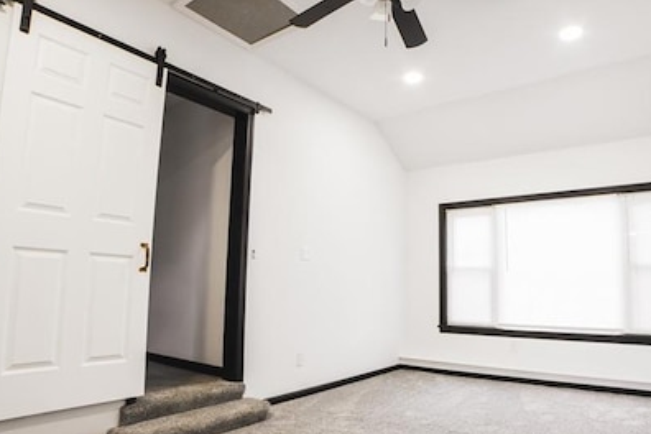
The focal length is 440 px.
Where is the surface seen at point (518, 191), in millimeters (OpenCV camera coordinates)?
(2222, -281, 4755)

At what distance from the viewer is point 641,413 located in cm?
307

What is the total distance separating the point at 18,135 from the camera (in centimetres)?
249

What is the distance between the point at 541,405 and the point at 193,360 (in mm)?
3104

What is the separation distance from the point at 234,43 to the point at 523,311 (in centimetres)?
389

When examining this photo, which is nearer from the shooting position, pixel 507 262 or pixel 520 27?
pixel 520 27

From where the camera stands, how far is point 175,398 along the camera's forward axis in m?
2.96

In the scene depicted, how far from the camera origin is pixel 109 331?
2.72 m

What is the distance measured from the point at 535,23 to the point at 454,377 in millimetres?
3575

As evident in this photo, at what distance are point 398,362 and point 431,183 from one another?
89.8 inches

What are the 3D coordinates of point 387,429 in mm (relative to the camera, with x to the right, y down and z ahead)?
(436, 1462, 2858)

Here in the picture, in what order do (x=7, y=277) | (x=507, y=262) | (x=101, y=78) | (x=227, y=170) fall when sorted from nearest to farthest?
(x=7, y=277) → (x=101, y=78) → (x=227, y=170) → (x=507, y=262)

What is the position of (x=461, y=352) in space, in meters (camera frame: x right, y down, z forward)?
(1.61, 1.60, 4.85)

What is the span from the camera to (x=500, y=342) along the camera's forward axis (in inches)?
181

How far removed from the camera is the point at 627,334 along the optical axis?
3.85 meters

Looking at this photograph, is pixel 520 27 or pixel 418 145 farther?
pixel 418 145

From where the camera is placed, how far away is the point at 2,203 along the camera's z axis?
7.88 feet

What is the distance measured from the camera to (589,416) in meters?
3.03

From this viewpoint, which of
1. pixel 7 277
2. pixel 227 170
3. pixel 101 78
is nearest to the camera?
pixel 7 277

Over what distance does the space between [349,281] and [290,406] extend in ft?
4.81

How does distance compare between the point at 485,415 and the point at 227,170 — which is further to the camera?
the point at 227,170

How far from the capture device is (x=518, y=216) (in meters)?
4.75

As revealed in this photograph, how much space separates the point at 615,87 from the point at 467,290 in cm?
258
